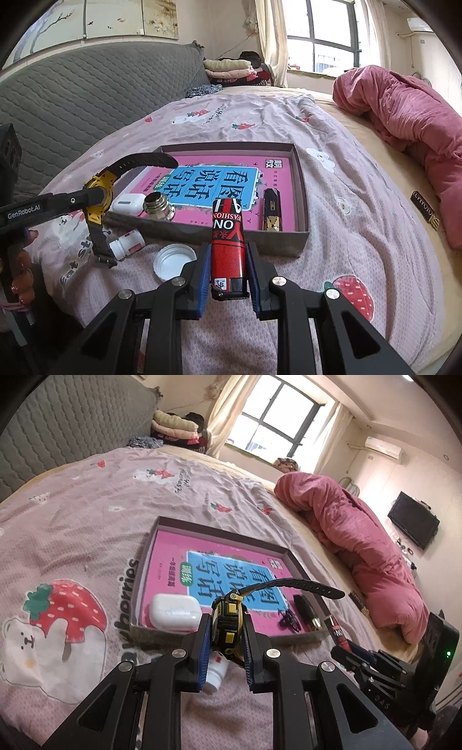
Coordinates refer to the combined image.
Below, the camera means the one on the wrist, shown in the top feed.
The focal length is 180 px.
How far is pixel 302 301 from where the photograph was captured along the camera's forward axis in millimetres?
62

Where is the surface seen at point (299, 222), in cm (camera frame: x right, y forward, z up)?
(8.3, 19.9, -2.4)

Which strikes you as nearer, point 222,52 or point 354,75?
point 354,75

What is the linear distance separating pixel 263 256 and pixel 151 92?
1.166 meters

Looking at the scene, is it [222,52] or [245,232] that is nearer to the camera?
[245,232]

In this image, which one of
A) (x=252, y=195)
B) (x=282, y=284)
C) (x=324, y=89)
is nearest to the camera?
(x=282, y=284)

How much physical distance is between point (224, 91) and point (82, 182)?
1.404 meters

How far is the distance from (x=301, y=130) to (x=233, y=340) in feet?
1.717

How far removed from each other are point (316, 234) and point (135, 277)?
8.60 inches

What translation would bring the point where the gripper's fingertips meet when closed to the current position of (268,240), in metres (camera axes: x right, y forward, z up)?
(0.037, 0.039, -0.001)

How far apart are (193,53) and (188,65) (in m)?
0.245

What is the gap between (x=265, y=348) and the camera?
0.108 metres

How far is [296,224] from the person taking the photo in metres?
0.203

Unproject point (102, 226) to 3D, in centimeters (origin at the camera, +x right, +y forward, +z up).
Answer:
(-13.8, 15.4, -2.6)

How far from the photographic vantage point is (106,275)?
6.80 inches

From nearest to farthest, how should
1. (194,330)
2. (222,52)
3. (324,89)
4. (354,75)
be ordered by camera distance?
(194,330), (354,75), (222,52), (324,89)

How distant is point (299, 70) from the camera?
6.697ft

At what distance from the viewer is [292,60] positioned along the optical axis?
92.18 inches

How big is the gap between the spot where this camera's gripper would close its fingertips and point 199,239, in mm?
72

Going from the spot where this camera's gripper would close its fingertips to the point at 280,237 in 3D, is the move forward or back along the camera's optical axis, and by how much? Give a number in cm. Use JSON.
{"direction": "forward", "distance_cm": 3.4}

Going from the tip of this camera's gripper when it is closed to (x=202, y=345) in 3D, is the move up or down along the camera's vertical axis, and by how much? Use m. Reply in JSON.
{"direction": "down", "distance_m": 0.089}

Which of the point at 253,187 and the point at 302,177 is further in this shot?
the point at 253,187

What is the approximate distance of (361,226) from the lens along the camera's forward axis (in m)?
0.195

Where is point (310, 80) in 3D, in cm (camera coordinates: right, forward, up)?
(126.3, 208.4, 190.0)

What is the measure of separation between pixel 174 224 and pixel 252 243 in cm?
10.3

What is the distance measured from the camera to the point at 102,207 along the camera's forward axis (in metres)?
0.160

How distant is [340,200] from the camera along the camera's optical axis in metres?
0.237
